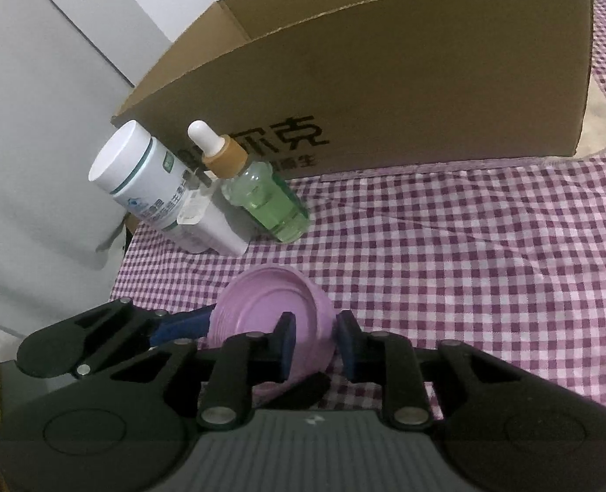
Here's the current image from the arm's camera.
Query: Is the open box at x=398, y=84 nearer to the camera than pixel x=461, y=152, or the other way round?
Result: open box at x=398, y=84
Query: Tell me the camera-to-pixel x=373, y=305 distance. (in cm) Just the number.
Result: 17.1
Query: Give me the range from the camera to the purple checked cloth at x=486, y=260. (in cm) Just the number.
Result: 15.3
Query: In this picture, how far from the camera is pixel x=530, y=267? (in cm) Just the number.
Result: 13.8
